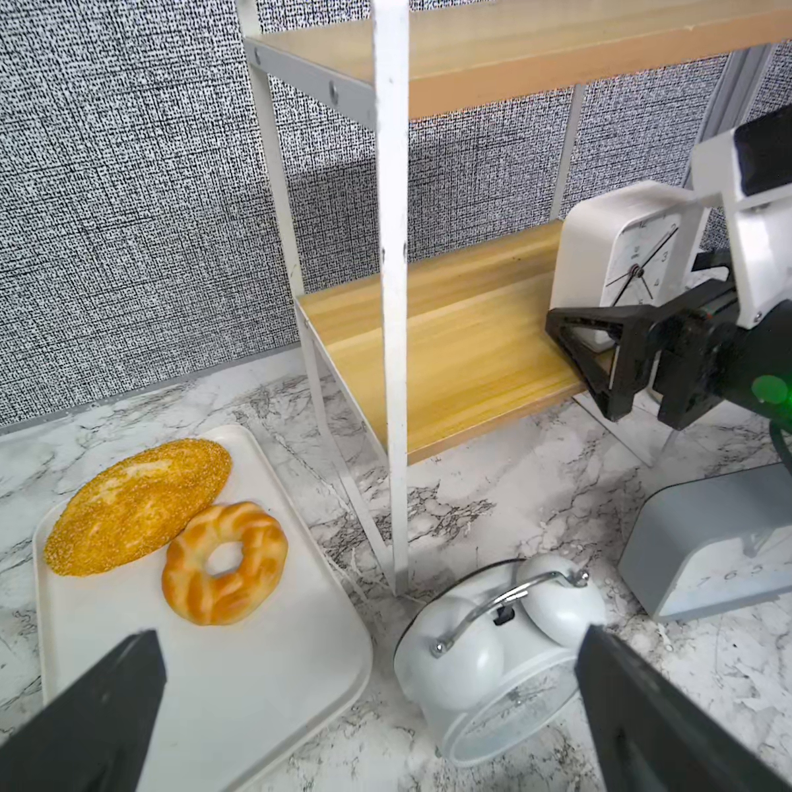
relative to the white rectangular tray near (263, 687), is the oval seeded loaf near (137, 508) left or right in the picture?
Left.
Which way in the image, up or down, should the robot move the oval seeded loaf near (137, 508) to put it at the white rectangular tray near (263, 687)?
Down.
